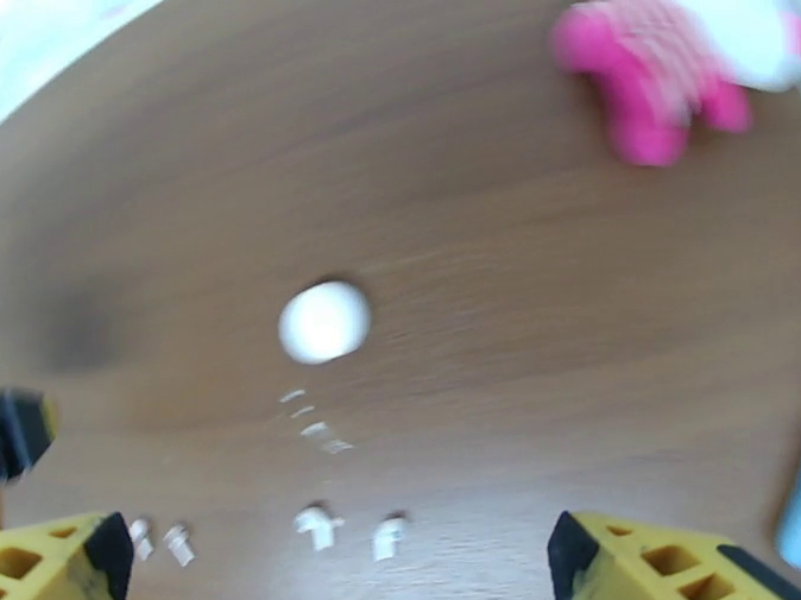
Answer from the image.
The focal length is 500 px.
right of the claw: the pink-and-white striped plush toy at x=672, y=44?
Yes
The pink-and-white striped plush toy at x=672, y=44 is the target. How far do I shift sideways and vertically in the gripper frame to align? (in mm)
You'd move 190 mm right and 120 mm up.
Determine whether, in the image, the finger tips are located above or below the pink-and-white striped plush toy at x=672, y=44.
In the image, the finger tips are below the pink-and-white striped plush toy at x=672, y=44.
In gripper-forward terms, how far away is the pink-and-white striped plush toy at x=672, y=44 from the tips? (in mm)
Roughly 203 mm ahead of the tips.
